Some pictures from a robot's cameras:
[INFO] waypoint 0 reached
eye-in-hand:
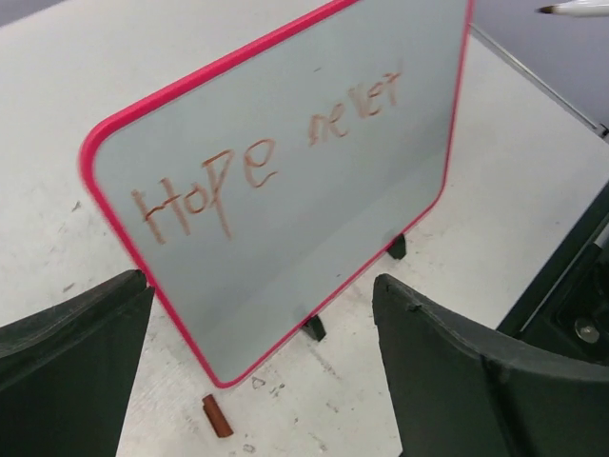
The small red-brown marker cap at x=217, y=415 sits 38 centimetres from the camera.
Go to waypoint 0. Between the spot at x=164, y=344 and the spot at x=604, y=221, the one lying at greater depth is the spot at x=604, y=221.
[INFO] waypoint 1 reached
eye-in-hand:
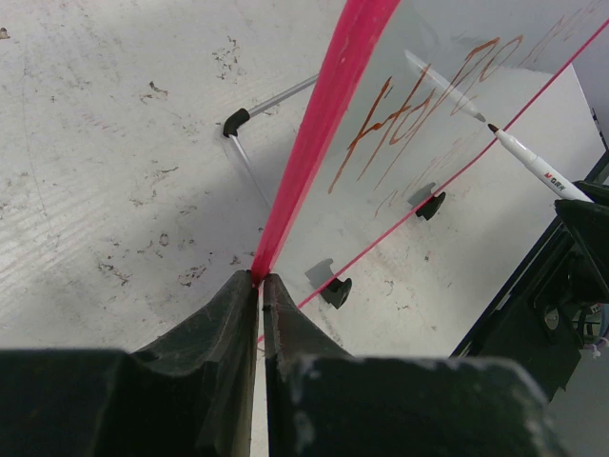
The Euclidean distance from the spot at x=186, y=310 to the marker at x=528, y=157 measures 25 centimetres.
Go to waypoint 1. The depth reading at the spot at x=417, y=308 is 41 centimetres.
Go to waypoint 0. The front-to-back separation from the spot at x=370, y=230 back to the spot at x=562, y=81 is 30 centimetres.
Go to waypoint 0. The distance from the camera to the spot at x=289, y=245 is 34 centimetres.
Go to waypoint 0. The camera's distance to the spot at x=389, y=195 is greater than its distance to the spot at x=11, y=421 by 36 centimetres.
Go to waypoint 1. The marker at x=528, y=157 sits 27 centimetres from the camera.
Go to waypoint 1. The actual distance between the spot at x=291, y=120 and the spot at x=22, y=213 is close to 21 centimetres.
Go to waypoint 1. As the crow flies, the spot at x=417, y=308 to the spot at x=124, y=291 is 27 centimetres.
